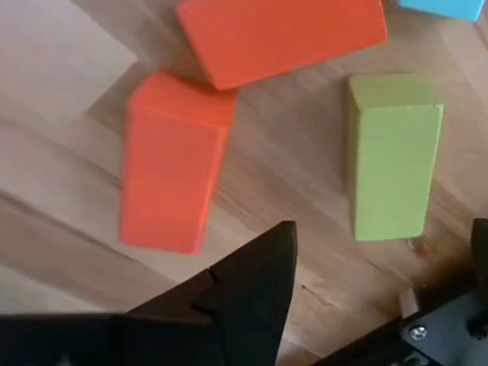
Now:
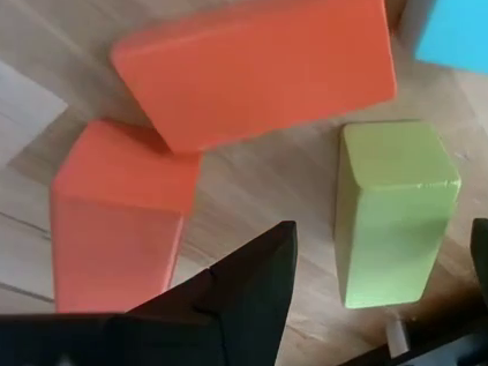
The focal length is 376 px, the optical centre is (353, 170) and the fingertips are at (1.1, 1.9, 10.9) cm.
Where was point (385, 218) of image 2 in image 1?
[382, 139]
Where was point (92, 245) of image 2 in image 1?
[156, 157]
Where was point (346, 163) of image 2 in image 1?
[351, 101]
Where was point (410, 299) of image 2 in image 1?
[412, 234]
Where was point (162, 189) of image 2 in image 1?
[207, 113]
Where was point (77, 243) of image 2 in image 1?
[145, 155]
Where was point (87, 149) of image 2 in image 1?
[152, 85]
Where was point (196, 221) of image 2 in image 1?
[229, 167]
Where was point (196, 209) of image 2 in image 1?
[229, 152]
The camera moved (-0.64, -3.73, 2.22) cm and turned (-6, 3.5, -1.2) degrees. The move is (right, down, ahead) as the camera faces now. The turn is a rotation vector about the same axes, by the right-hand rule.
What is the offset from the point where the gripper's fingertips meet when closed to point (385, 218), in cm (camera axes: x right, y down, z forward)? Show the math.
In image 1: (382, 139)
Lens distortion: small
With the camera's turn undone = (382, 139) rotated by (6, -3.5, 1.2) degrees = (360, 99)
Shift in y = 99 - 218 = -119 px
Pixels from centre = 99 - 170 = -71 px
Depth = (focal length * move down - pixels from centre * move ahead) / shift = (376 * (-3.73) - (-71) * 2.22) / (-119) = (-1402.48 - (-157.62)) / (-119) = -1244.86 / (-119) = 10.5 cm
Right of the camera = (x - centre x) * depth / focal length = (385 - 353) * 10.5 / 376 = 0.9 cm
Down from the camera = (y - centre y) * depth / focal length = (218 - 170) * 10.5 / 376 = 1.3 cm
Offset = (right, down, depth) - fingertips = (0.9, 1.3, 10.5) - (1.1, 1.9, 10.9) = (-0.2, -0.6, -0.4) cm
Would closing now pinch that exact spot? yes
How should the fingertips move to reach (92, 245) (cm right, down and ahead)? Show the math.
In image 1: (156, 157)
Lens distortion: small
With the camera's turn undone = (156, 157) rotated by (6, -3.5, 1.2) degrees = (124, 112)
Shift in y = 112 - 245 = -133 px
Pixels from centre = 112 - 170 = -58 px
Depth = (focal length * move down - pixels from centre * move ahead) / shift = (376 * (-3.73) - (-58) * 2.22) / (-133) = (-1402.48 - (-128.76)) / (-133) = -1273.72 / (-133) = 9.6 cm
Right of the camera = (x - centre x) * depth / focal length = (92 - 353) * 9.6 / 376 = -6.7 cm
Down from the camera = (y - centre y) * depth / focal length = (245 - 170) * 9.6 / 376 = 1.9 cm
Offset = (right, down, depth) - fingertips = (-6.7, 1.9, 9.6) - (1.1, 1.9, 10.9) = (-7.8, 0.0, -1.3) cm
Would closing now pinch that exact spot? no
